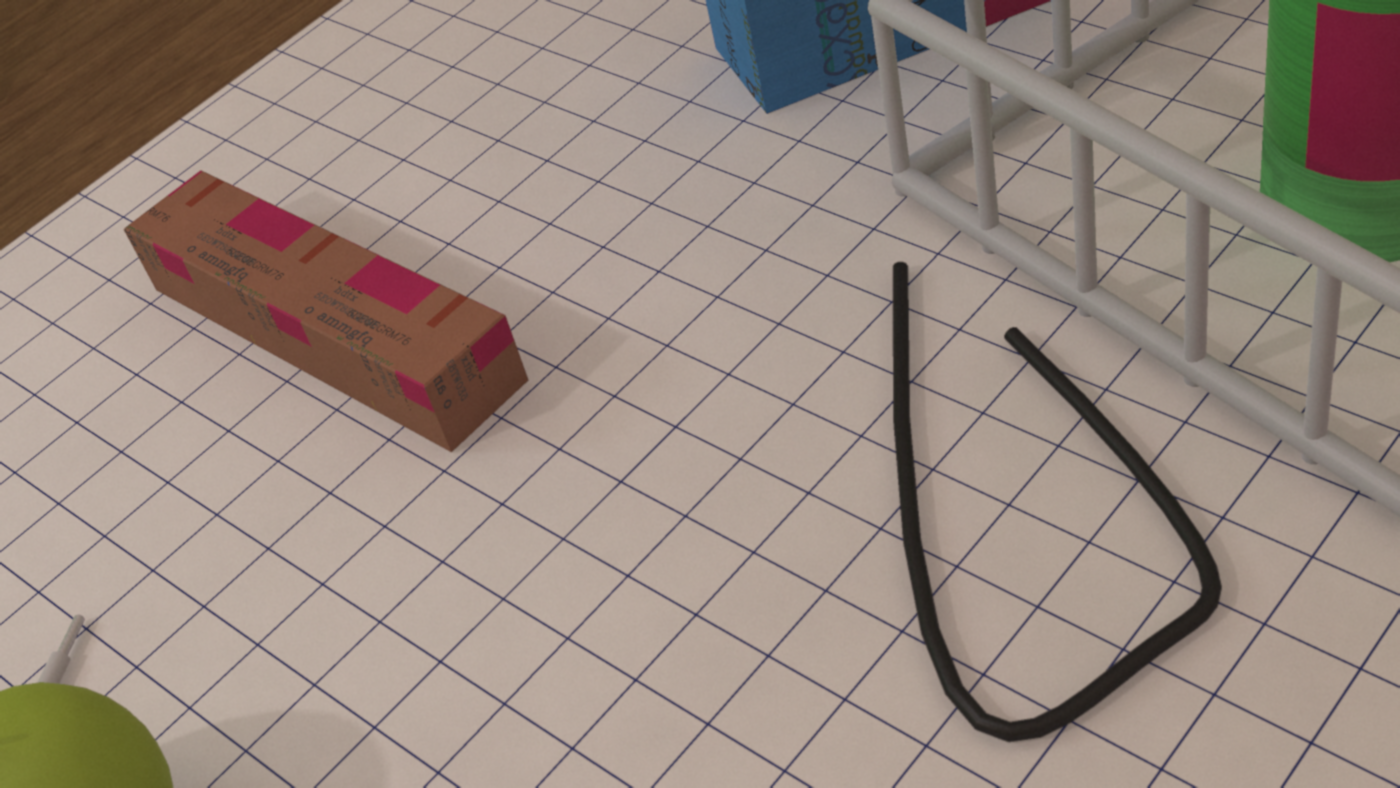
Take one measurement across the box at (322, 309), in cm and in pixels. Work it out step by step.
True span ≈ 5.6 cm
Edge pixels: (293, 364), (358, 245)
Apparent span = √((358 − 293)² + (364 − 245)²) = 136 px
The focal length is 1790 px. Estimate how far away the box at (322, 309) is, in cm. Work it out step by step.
Distance from the camera = focal length × true span ÷ apparent span = 1790 × 5.6 ÷ 136 = 73.7 cm
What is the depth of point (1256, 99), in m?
0.745
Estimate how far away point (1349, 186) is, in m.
0.645
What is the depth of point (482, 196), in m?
0.796
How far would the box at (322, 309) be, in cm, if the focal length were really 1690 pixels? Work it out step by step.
Distance from the camera = focal length × true span ÷ apparent span = 1690 × 5.6 ÷ 136 = 69.6 cm
